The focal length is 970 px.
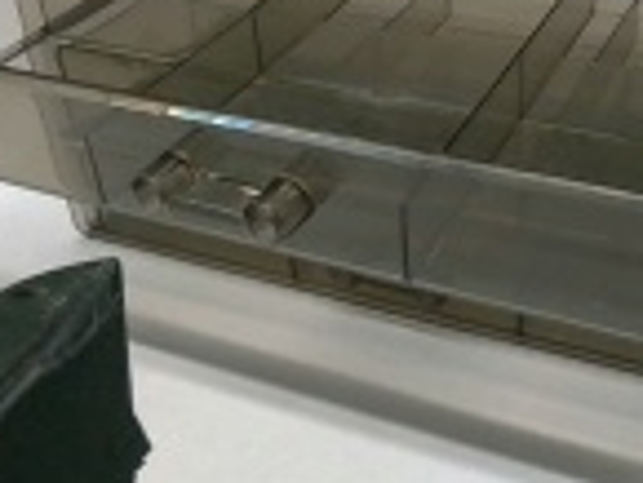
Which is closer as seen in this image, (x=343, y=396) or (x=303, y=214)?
(x=303, y=214)

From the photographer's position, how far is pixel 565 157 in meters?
0.22

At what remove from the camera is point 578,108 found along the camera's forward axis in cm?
22.3

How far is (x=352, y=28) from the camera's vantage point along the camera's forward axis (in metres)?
0.24

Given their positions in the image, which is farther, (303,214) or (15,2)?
(15,2)

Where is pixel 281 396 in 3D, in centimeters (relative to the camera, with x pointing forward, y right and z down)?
(25.8, -1.0, 4.1)

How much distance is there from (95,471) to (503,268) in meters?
0.10

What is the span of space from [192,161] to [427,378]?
102mm

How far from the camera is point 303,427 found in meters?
0.25

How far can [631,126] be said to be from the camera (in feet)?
0.72

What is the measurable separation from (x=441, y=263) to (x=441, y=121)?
0.07m

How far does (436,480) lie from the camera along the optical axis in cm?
22.9

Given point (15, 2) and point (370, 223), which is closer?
point (370, 223)

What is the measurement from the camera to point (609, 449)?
0.23 meters

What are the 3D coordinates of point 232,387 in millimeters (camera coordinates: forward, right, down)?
(263, -23, 40)

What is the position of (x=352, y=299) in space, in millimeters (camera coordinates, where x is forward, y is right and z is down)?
(289, 10, 17)

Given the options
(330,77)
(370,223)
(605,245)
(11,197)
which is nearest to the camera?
(605,245)

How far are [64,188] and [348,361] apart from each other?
0.304 ft

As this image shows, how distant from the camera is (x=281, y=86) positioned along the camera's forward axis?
254mm

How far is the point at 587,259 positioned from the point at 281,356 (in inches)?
5.09

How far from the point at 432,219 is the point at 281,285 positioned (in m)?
0.13

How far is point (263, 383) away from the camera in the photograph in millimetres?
263

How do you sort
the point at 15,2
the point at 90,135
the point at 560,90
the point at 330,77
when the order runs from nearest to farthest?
the point at 90,135 → the point at 560,90 → the point at 330,77 → the point at 15,2
